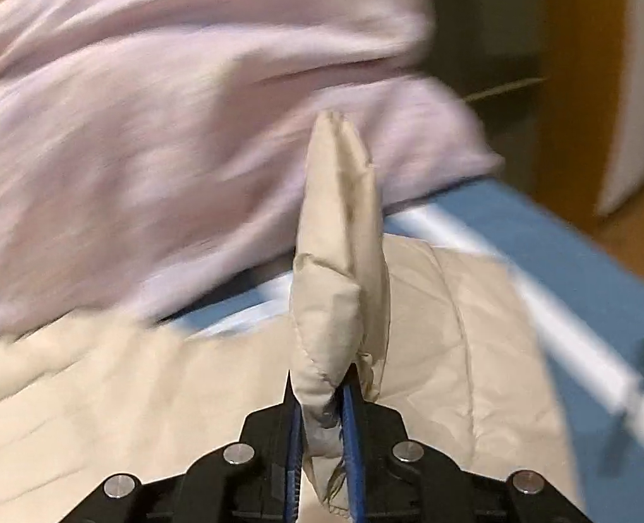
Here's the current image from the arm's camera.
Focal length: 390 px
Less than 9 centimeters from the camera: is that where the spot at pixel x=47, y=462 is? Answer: No.
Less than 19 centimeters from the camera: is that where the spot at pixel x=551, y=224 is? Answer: No.
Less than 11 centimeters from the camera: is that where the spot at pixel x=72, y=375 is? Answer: No.
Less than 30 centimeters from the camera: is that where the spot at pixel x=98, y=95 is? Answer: Yes.
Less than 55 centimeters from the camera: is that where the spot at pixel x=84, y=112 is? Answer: Yes.
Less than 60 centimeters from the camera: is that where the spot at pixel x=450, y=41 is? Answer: No.
